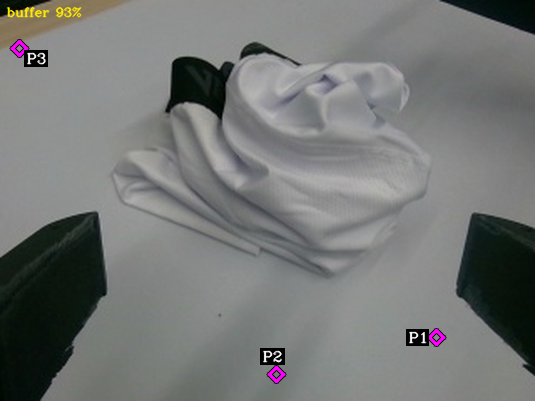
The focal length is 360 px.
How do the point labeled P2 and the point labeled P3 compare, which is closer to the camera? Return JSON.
{"answer": "point labeled P2"}
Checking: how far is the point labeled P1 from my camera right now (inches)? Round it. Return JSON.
{"answer_in": 9}
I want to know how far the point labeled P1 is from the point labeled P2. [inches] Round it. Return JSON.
{"answer_in": 4}
